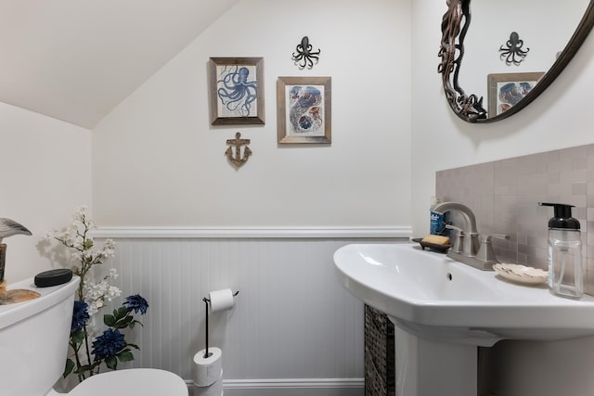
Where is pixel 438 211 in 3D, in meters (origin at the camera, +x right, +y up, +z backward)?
(0.44, -0.04, -0.69)

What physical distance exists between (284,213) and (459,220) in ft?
2.53

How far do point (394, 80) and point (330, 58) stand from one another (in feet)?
1.19

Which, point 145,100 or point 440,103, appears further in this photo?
point 145,100

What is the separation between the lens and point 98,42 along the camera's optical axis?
0.94 metres

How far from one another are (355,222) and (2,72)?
5.08 feet

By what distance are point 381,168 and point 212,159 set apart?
92cm

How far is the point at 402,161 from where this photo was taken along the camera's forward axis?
1204mm

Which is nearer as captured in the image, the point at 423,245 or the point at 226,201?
the point at 423,245

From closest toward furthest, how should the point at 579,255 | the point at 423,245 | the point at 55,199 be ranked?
1. the point at 579,255
2. the point at 423,245
3. the point at 55,199

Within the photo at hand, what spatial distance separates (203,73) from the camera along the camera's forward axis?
120cm

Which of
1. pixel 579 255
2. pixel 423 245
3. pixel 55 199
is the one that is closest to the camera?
pixel 579 255

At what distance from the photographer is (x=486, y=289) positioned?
20.5 inches

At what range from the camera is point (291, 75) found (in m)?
1.18

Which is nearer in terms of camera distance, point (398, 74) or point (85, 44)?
point (85, 44)

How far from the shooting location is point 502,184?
67 cm

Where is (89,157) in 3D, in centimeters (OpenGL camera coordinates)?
(-112, 22, -120)

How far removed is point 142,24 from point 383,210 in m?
1.46

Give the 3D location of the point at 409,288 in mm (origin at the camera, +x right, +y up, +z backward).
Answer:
(393, -317, -777)

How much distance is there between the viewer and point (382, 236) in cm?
118

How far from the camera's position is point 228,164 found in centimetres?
120

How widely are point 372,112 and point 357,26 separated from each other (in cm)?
46

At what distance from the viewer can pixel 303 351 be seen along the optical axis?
1.18 meters
